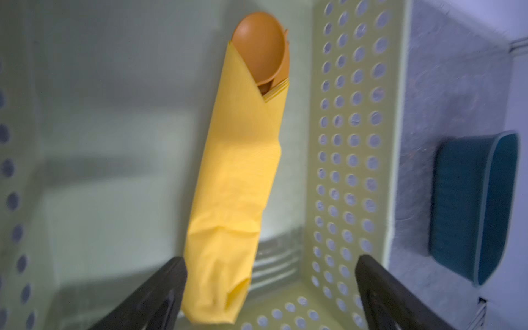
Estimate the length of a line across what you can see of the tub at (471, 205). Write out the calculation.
Actual size ~ 21.8 cm
Edges: (466, 279), (478, 136)
Apparent size = sqrt((478 - 466)**2 + (279 - 136)**2) = 144 px
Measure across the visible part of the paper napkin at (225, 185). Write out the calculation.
Actual size ~ 5.4 cm
Edges: (198, 179), (269, 195)
Apparent size = sqrt((269 - 198)**2 + (195 - 179)**2) = 73 px
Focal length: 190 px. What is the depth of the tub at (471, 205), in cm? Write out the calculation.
Distance from the camera = focal length * actual size / apparent size = 190 * 21.8 / 144 = 28.8 cm
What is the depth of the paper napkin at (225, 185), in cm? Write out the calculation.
Distance from the camera = focal length * actual size / apparent size = 190 * 5.4 / 73 = 14.1 cm
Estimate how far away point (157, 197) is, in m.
0.133
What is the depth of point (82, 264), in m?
0.117
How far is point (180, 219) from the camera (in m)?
0.143
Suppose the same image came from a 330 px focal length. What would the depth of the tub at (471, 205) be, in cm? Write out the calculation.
Distance from the camera = focal length * actual size / apparent size = 330 * 21.8 / 144 = 50.0 cm
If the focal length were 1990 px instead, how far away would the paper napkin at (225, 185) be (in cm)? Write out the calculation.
Distance from the camera = focal length * actual size / apparent size = 1990 * 5.4 / 73 = 147.2 cm
